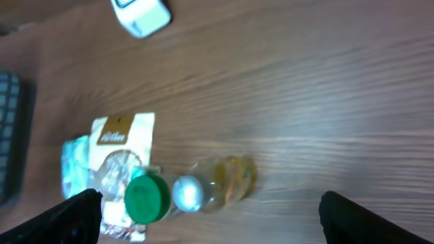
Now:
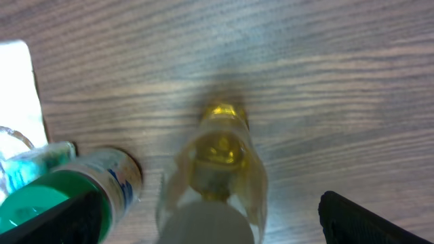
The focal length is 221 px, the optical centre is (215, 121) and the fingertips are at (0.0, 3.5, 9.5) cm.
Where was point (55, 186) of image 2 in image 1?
[151, 178]
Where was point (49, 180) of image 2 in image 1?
[149, 176]
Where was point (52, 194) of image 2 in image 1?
[150, 181]
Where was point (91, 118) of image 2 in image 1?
[173, 155]
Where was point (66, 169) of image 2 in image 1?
[156, 175]
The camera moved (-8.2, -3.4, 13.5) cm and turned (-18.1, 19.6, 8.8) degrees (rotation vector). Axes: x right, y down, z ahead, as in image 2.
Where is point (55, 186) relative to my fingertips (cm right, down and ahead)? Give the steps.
Match in image 1: (151, 178)
Lens distortion: small
Corrected for the turn = (151, 178) rotated by (18.1, -19.6, -8.8) degrees = (67, 127)
Disparity in y = 127 - 186 = -59 px
Pixels from centre = 127 - 121 = 6 px
Depth = (focal length * move down - pixels from centre * move ahead) / disparity = (221 * (-3.4) - 6 * 13.5) / (-59) = (-751.4 - 81) / (-59) = -832.4 / (-59) = 14.1 cm
Right of the camera ~ -10.4 cm
Down from the camera ~ 4.2 cm
From the fingertips = (right, down, depth) - fingertips = (-10.4, 4.2, 14.1) - (0.0, 3.5, 9.5) = (-10.4, 0.7, 4.6) cm
Between the fingers? no
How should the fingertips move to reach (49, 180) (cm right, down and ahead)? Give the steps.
Match in image 1: (149, 176)
Lens distortion: small
Corrected for the turn = (149, 176) rotated by (18.1, -19.6, -8.8) degrees = (63, 125)
Disparity in y = 125 - 180 = -55 px
Pixels from centre = 125 - 121 = 4 px
Depth = (focal length * move down - pixels from centre * move ahead) / disparity = (221 * (-3.4) - 4 * 13.5) / (-55) = (-751.4 - 54) / (-55) = -805.4 / (-55) = 14.6 cm
Right of the camera ~ -11.1 cm
Down from the camera ~ 4.0 cm
From the fingertips = (right, down, depth) - fingertips = (-11.1, 4.0, 14.6) - (0.0, 3.5, 9.5) = (-11.1, 0.5, 5.1) cm
Between the fingers? no
